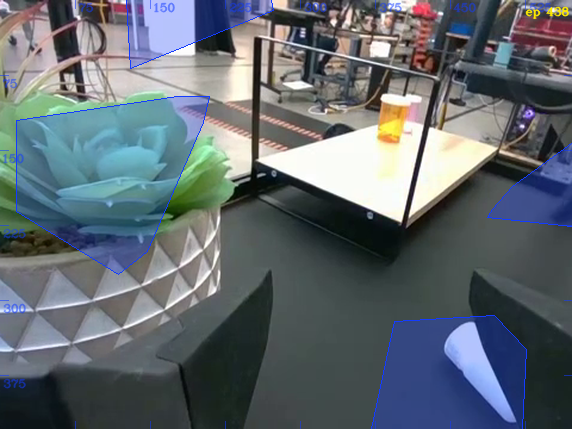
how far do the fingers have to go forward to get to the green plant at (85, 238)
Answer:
Approx. 24 mm
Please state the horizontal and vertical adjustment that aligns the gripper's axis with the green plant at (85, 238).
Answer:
Left 97 mm / up 4 mm
